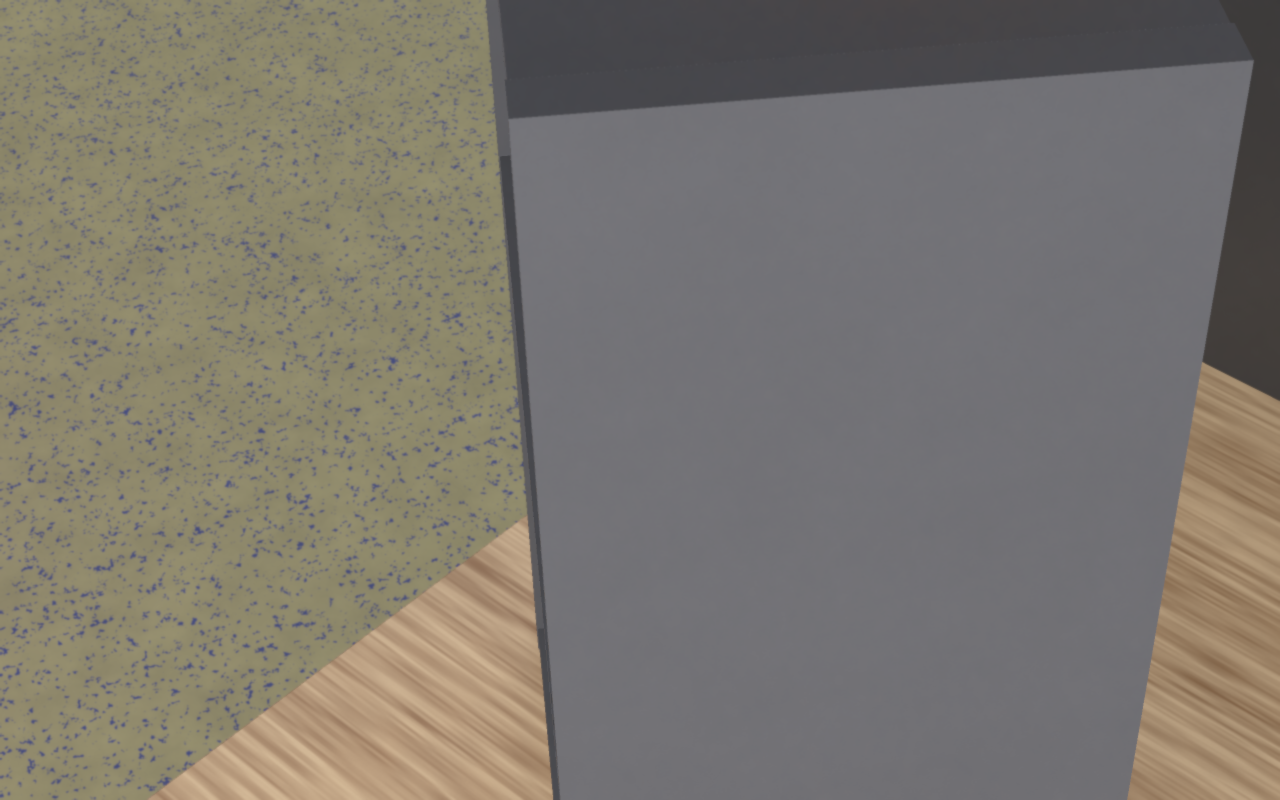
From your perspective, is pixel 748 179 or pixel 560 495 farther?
pixel 560 495

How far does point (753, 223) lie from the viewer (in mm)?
502

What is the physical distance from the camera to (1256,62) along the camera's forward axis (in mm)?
1120

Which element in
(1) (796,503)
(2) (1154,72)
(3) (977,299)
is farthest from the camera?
(1) (796,503)

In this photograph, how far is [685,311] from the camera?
516 mm

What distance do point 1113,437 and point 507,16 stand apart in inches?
6.70

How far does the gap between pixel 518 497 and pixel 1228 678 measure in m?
1.446

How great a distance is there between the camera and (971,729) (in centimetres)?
61.9

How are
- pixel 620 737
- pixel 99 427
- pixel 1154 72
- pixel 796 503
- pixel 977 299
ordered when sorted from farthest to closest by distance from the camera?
pixel 99 427, pixel 620 737, pixel 796 503, pixel 977 299, pixel 1154 72

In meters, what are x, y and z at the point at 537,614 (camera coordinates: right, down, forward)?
(-0.047, 0.097, 1.092)

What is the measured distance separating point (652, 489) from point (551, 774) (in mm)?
505

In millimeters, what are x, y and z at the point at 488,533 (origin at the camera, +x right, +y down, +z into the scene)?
(-154, 135, 2437)

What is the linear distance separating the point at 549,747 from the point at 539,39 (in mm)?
590

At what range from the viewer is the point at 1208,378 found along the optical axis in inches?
48.61

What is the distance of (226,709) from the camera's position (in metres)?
2.271

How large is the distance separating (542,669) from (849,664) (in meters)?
0.495

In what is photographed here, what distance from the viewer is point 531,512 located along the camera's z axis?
1.048 metres

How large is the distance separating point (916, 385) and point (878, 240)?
4.3 centimetres

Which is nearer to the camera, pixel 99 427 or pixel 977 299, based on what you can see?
pixel 977 299

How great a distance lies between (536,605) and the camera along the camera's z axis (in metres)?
1.088

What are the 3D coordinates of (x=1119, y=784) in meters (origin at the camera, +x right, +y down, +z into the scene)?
(0.128, 0.102, 0.640)

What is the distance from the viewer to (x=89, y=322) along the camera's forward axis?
270.5cm
